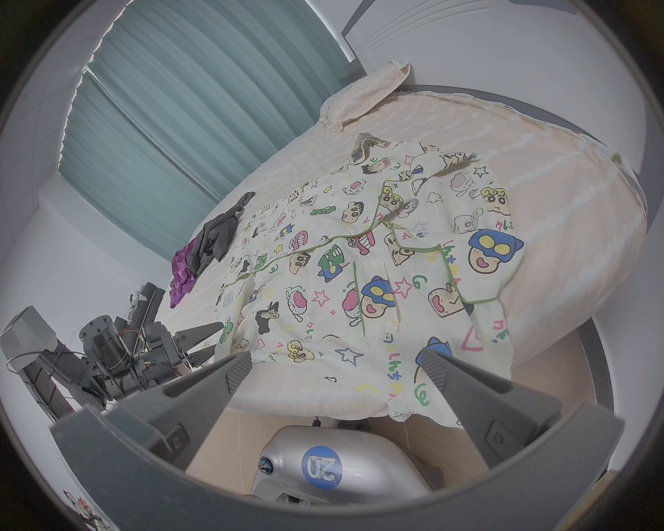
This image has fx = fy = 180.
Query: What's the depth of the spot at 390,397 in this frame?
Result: about 13.4 cm
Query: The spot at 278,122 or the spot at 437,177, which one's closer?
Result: the spot at 437,177
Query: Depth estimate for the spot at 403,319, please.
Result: about 16.1 cm
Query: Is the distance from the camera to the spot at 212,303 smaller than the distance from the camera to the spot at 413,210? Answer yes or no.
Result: no
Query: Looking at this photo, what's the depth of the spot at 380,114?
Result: about 51.0 cm
